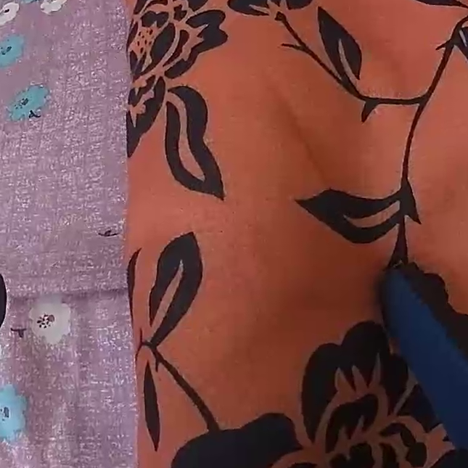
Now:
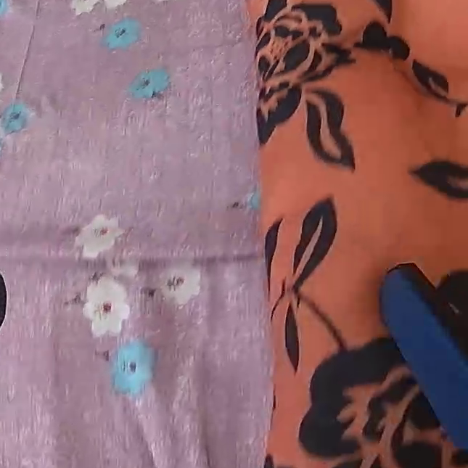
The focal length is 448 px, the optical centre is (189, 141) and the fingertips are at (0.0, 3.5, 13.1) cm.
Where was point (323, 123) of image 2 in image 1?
[183, 133]
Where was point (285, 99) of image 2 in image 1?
[152, 100]
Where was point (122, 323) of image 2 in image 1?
out of view
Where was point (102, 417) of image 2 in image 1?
out of view
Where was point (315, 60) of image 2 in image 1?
[179, 44]
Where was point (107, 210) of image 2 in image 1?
out of view
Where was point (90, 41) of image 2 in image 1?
out of view
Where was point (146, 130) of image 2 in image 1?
[21, 152]
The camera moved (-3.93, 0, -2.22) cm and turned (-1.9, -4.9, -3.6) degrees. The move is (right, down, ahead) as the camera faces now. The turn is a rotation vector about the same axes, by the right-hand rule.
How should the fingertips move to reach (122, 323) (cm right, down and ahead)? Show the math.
In image 1: out of view, so can't triangulate
Depth by eye ≈ 17.6 cm
Right of the camera ≈ -2.8 cm
Down from the camera ≈ 7.7 cm
From the fingertips = (right, down, depth) − fingertips = (-2.8, 7.7, 17.6) − (0.0, 3.5, 13.1) = (-2.8, 4.2, 4.5) cm
Between the fingers? no
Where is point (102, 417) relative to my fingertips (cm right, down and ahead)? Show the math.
In image 1: out of view, so can't triangulate
Depth by eye ≈ 15.5 cm
Right of the camera ≈ -3.6 cm
Down from the camera ≈ 11.3 cm
From the fingertips = (right, down, depth) − fingertips = (-3.6, 11.3, 15.5) − (0.0, 3.5, 13.1) = (-3.6, 7.8, 2.4) cm
Between the fingers? no
